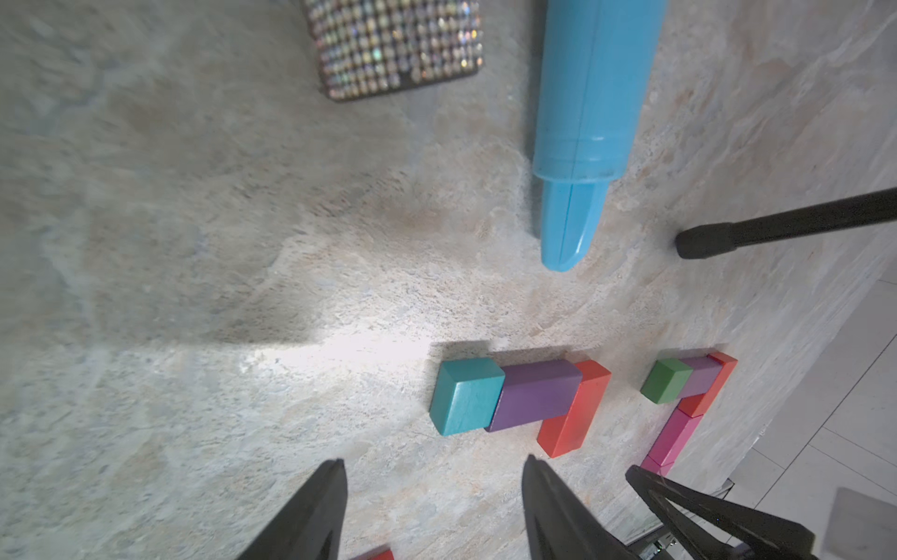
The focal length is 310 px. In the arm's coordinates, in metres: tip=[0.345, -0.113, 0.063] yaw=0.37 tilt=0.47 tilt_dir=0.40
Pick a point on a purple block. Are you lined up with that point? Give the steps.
Purple block: at (540, 388)
Spot straight below the gripper: (385, 370)
Gap right in the picture ≈ 0.077 m
Gap up in the picture ≈ -0.028 m
Picture right, in the arm's axes = (cos(yaw), sin(yaw)) = (cos(0.37), sin(0.37)) = (0.932, 0.362)
Picture up, in the arm's axes = (-sin(yaw), cos(yaw)) = (-0.362, 0.932)
Move = gap right * picture right + gap up * picture up = 0.077 * (0.932, 0.362) + (-0.028) * (-0.362, 0.932) = (0.082, 0.002) m
Goal = tip + move = (0.345, -0.113) + (0.082, 0.002) = (0.427, -0.111) m
Distance to move = sqrt(0.082^2 + 0.002^2) = 0.082 m
Lined up (within 0.02 m)? 0.082 >= 0.02, so no
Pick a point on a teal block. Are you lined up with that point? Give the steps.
Teal block: at (471, 380)
Spot straight below the gripper: (385, 370)
Gap right in the picture ≈ 0.034 m
Gap up in the picture ≈ -0.008 m
Picture right, in the arm's axes = (cos(yaw), sin(yaw)) = (cos(0.37), sin(0.37)) = (0.932, 0.362)
Picture up, in the arm's axes = (-sin(yaw), cos(yaw)) = (-0.362, 0.932)
Move = gap right * picture right + gap up * picture up = 0.034 * (0.932, 0.362) + (-0.008) * (-0.362, 0.932) = (0.035, 0.005) m
Goal = tip + move = (0.345, -0.113) + (0.035, 0.005) = (0.380, -0.108) m
Distance to move = sqrt(0.035^2 + 0.005^2) = 0.035 m
Lined up (within 0.02 m)? 0.035 >= 0.02, so no
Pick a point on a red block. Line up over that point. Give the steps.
Red block: at (562, 434)
Spot straight below the gripper: (385, 370)
Gap right in the picture ≈ 0.105 m
Gap up in the picture ≈ -0.076 m
Picture right, in the arm's axes = (cos(yaw), sin(yaw)) = (cos(0.37), sin(0.37)) = (0.932, 0.362)
Picture up, in the arm's axes = (-sin(yaw), cos(yaw)) = (-0.362, 0.932)
Move = gap right * picture right + gap up * picture up = 0.105 * (0.932, 0.362) + (-0.076) * (-0.362, 0.932) = (0.125, -0.033) m
Goal = tip + move = (0.345, -0.113) + (0.125, -0.033) = (0.470, -0.146) m
Distance to move = sqrt(0.125^2 + (-0.033)^2) = 0.129 m
Already lined up (within 0.02 m)? 0.129 >= 0.02, so no
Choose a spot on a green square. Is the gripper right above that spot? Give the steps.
Green square: at (668, 378)
Spot straight below the gripper: (385, 370)
Gap right in the picture ≈ 0.216 m
Gap up in the picture ≈ -0.076 m
Picture right, in the arm's axes = (cos(yaw), sin(yaw)) = (cos(0.37), sin(0.37)) = (0.932, 0.362)
Picture up, in the arm's axes = (-sin(yaw), cos(yaw)) = (-0.362, 0.932)
Move = gap right * picture right + gap up * picture up = 0.216 * (0.932, 0.362) + (-0.076) * (-0.362, 0.932) = (0.229, 0.007) m
Goal = tip + move = (0.345, -0.113) + (0.229, 0.007) = (0.574, -0.106) m
Distance to move = sqrt(0.229^2 + 0.007^2) = 0.229 m
Lined up (within 0.02 m)? 0.229 >= 0.02, so no
